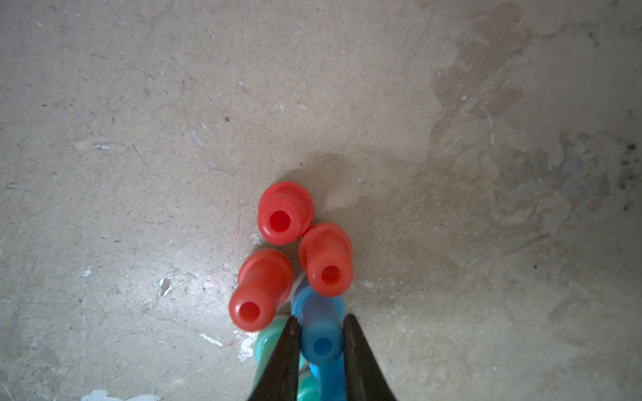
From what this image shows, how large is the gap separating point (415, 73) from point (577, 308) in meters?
0.160

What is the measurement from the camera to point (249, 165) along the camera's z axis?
0.372ft

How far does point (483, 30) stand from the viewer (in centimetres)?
11.4

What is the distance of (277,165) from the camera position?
11.4cm

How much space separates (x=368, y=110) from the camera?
0.375 ft

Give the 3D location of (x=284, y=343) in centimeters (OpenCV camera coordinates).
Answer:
(-1.2, 4.6, 7.7)

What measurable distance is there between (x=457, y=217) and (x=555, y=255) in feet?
0.210

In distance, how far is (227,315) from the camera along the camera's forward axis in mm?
120

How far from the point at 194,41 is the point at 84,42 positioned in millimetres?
49

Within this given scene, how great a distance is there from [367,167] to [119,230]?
0.129m

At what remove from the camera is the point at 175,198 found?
11.3 centimetres

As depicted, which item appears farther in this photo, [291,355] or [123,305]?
[123,305]

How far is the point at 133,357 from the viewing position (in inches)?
4.71

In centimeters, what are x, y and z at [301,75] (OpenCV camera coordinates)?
(-0.9, -5.7, 11.1)

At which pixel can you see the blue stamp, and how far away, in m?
(321, 341), 0.085 m

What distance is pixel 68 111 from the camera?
106mm
